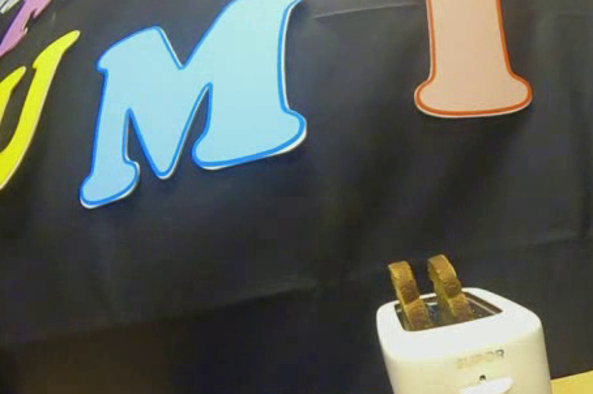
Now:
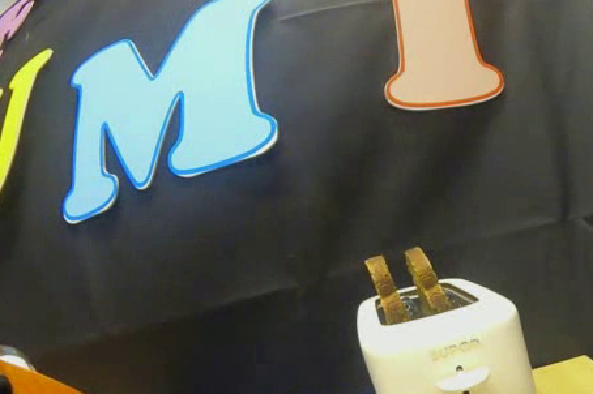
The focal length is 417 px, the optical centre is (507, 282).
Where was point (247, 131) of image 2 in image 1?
[275, 127]
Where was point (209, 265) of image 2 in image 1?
[227, 260]
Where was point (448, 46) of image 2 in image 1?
[479, 55]
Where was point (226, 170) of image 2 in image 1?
[251, 165]
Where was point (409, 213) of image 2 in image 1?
[431, 219]
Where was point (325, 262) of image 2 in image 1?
[346, 264]
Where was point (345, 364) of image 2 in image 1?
[359, 366]
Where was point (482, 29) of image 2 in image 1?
[513, 40]
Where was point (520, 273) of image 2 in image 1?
[537, 285]
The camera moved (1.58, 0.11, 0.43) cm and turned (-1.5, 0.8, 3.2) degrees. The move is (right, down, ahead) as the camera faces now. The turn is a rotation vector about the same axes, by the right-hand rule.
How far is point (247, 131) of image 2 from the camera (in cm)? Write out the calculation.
In image 1: (275, 127)
Lens distortion: too large to triangulate
Depth ≈ 39.7 cm
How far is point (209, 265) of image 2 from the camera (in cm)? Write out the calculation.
In image 1: (227, 260)
Lens distortion: too large to triangulate
Depth ≈ 41.3 cm
